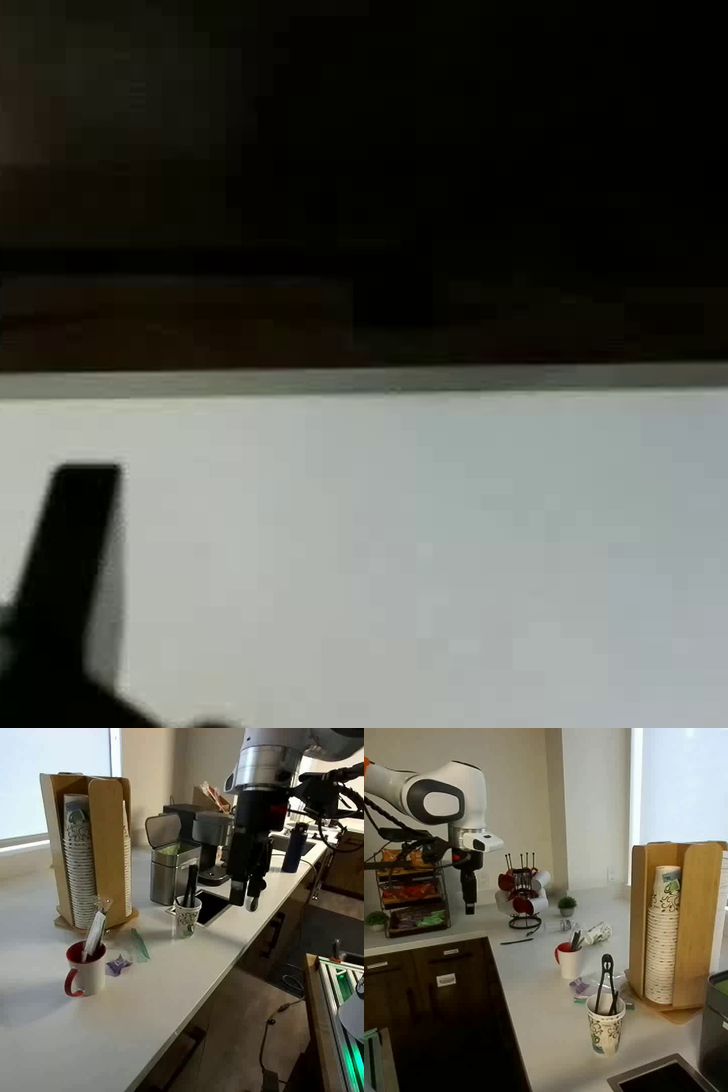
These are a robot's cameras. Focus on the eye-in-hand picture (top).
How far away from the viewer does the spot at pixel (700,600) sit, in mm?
Somewhere near 562mm.

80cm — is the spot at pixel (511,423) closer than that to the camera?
Yes.

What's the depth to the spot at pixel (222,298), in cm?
I'd say 62.5cm.

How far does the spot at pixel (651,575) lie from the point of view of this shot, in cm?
Depth: 55.2cm.

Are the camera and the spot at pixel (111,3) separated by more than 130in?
No.

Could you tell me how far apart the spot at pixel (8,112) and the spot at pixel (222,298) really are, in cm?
They're about 72.6cm apart.

